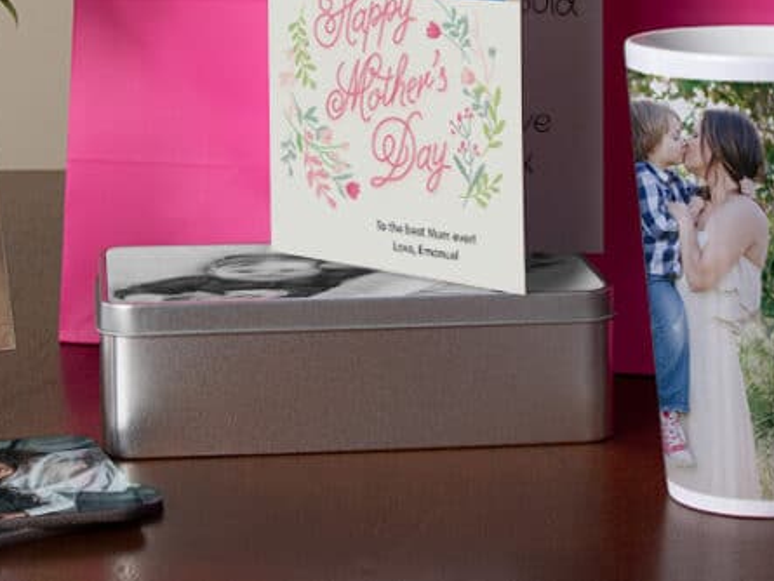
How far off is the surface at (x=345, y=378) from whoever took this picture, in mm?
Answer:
Somewhere near 1004 mm.
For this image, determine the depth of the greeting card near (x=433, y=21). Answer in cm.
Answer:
The depth is 104.3 cm.
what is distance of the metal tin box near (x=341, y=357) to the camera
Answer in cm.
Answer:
100.6 cm or so.
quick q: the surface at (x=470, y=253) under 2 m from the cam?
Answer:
Yes.
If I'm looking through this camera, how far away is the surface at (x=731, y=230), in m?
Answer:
0.936 m from the camera.
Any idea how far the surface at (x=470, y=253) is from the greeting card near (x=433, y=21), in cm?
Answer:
It comes to 8.3 cm.
